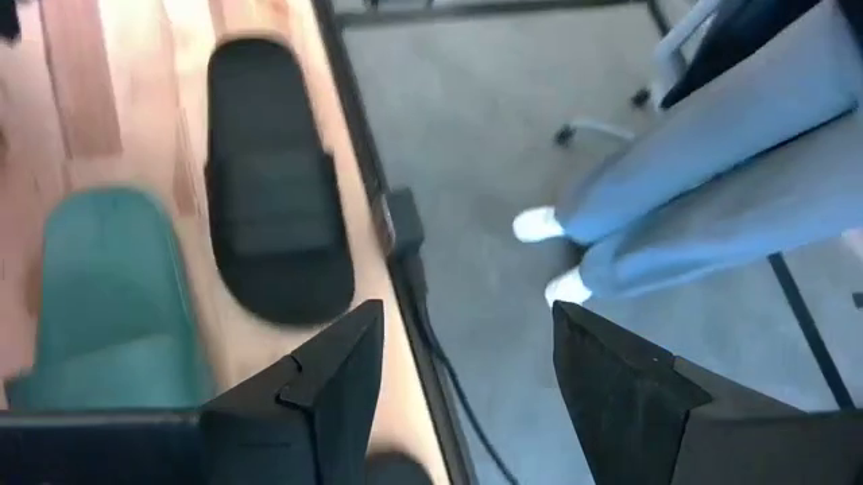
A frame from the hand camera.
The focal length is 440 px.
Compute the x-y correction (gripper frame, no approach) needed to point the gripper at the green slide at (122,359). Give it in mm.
193 left, 92 down
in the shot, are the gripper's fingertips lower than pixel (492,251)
yes
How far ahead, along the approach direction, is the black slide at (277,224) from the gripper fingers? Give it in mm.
201
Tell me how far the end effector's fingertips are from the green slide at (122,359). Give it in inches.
9.6
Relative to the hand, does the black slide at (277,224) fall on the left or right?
left
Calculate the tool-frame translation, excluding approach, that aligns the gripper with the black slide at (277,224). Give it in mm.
123 left, 36 down
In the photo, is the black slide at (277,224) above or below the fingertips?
above
